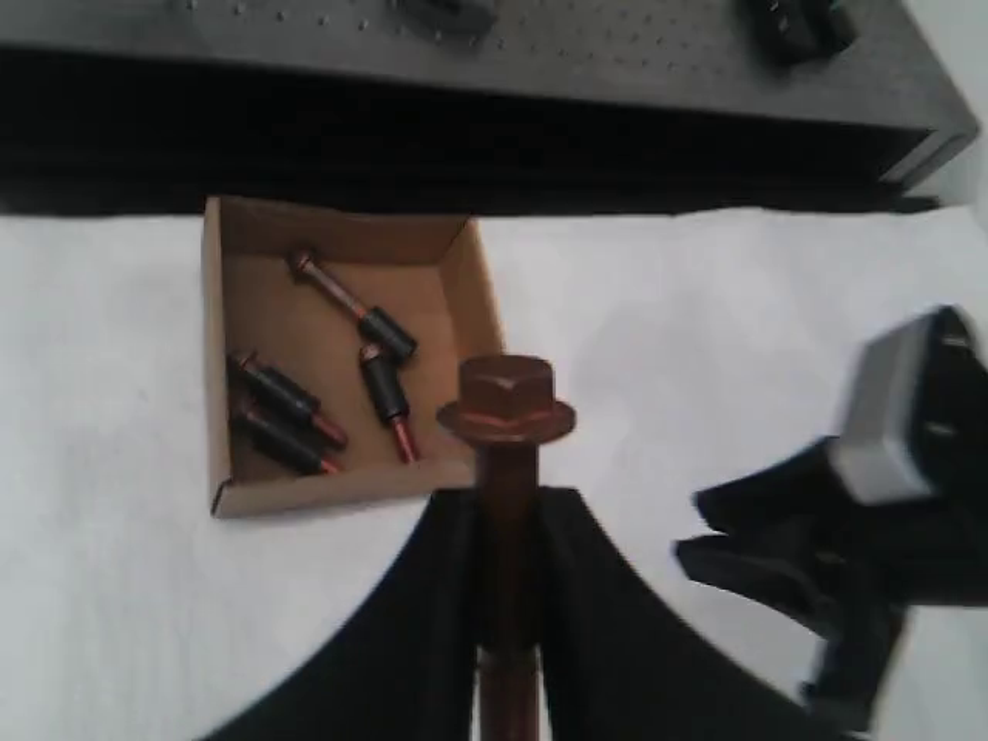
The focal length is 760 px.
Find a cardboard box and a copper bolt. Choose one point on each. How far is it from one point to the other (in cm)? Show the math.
Cardboard box: at (417, 266), depth ~ 48.2 cm
Copper bolt: at (505, 412), depth ~ 10.3 cm
Difference across the image ~ 7.5 cm
Depth difference = 48.2 - 10.3 = 37.9 cm
Distance = sqrt(difference across the image**2 + depth difference**2) = sqrt(7.5**2 + 37.9**2) = 38.6 cm
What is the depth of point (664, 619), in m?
0.08
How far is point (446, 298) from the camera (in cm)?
47.1
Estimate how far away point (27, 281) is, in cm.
38.5
